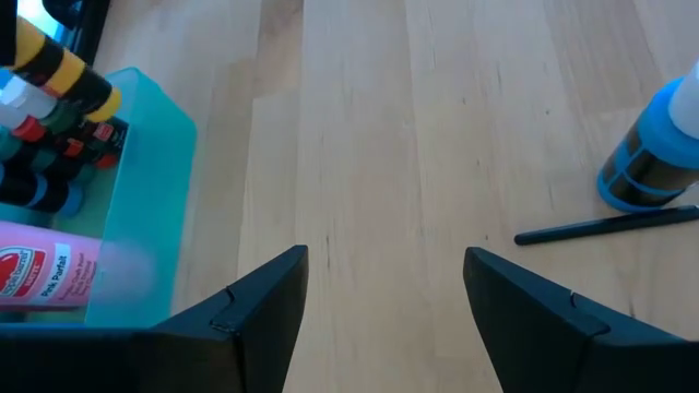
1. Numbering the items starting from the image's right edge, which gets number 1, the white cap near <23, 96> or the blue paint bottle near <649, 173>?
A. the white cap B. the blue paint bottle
B
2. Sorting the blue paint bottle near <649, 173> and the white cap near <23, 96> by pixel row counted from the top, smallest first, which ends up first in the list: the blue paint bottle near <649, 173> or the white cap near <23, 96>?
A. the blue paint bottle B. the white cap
B
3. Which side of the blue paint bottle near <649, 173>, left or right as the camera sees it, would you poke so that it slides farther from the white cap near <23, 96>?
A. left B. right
A
